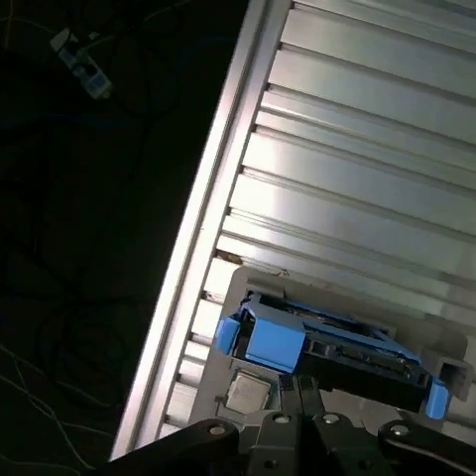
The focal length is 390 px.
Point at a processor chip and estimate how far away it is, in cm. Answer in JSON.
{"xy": [247, 397], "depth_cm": 33.3}
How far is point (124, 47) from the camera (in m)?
1.182
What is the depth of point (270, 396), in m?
0.335
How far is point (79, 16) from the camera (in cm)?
117.1
